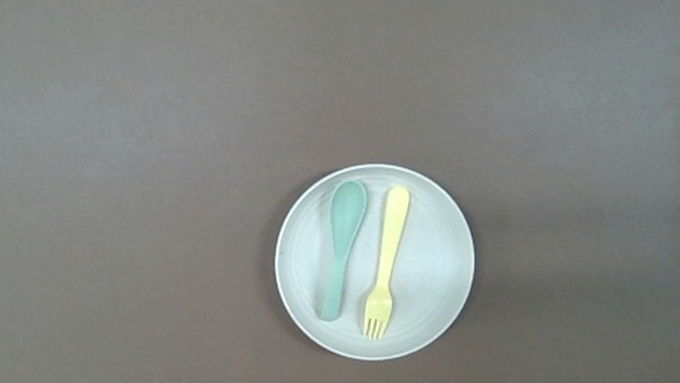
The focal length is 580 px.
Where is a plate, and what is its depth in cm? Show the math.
Position in the image: (431, 277)
Opposite edges: (275, 262), (473, 262)
Size in pixels = 473 - 275 = 198 px
Physical size ≈ 20.2 cm
Depth = focal length · physical size / size in pixels = 580 · 20.2 / 198 = 59.2 cm
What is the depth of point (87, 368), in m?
0.616
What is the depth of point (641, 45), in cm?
58.5
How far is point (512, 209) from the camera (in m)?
0.601
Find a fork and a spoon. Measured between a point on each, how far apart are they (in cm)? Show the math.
Fork: pixel (379, 304), depth ≈ 59.9 cm
Spoon: pixel (349, 202), depth ≈ 58.8 cm
Gap across the image ≈ 10.9 cm
Depth gap = 59.9 - 58.8 = 1.1 cm
Total distance = √(gap across the image² + depth gap²) = √(10.9² + 1.1²) = 11.0 cm
